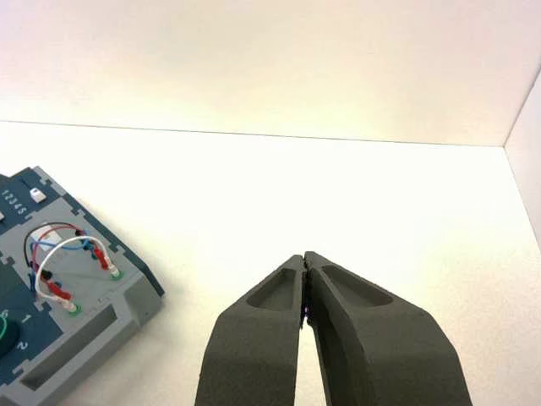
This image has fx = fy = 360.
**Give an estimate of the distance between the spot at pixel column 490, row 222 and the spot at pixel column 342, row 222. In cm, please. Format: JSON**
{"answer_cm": 22.4}

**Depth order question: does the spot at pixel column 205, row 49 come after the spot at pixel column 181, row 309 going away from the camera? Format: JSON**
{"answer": true}

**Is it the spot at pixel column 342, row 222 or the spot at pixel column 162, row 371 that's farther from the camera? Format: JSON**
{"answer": "spot at pixel column 342, row 222"}

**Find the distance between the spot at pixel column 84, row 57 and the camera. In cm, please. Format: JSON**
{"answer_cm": 67.1}

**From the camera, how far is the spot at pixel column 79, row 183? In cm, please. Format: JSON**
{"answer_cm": 67.5}

